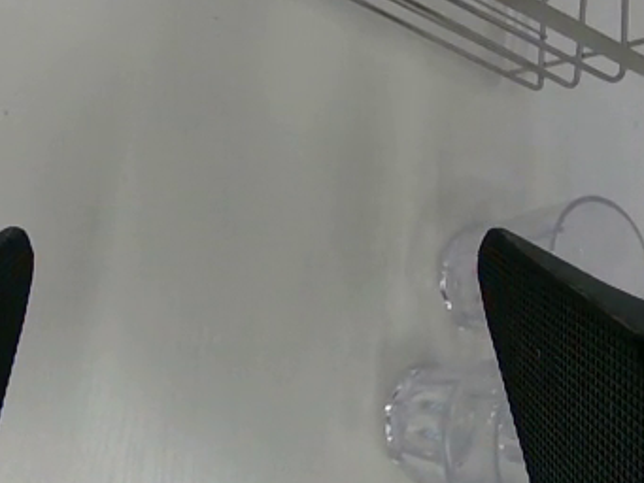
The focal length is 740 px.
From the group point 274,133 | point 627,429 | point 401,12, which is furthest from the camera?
point 401,12

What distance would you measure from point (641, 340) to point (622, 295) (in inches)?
0.80

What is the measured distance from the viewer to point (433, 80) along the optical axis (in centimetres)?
46.0

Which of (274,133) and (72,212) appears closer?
(72,212)

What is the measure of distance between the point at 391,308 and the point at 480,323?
6.8 centimetres

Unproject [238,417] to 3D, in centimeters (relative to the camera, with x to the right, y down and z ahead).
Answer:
(-4.1, 8.4, 36.5)

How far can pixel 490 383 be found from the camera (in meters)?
0.457

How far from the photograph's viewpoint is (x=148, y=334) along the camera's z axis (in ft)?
1.128

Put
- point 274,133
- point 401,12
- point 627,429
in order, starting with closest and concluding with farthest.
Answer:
point 627,429 < point 274,133 < point 401,12

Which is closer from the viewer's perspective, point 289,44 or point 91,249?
point 91,249

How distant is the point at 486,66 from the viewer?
1.589 ft

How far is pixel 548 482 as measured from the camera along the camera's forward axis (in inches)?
4.92

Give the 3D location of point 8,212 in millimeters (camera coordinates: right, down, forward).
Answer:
(-136, -13, 313)

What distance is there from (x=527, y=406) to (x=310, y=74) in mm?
304

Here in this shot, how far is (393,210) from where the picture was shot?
0.432 meters

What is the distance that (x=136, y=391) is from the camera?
33.8cm

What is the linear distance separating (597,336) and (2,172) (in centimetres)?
27.5

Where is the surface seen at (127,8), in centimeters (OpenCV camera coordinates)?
(-9.6, -11.5, 35.1)

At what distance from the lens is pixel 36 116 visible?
0.323 metres

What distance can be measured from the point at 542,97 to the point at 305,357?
26.1 cm

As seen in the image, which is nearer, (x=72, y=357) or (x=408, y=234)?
(x=72, y=357)

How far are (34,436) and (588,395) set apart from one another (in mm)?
264

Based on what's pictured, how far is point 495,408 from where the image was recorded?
17.33 inches
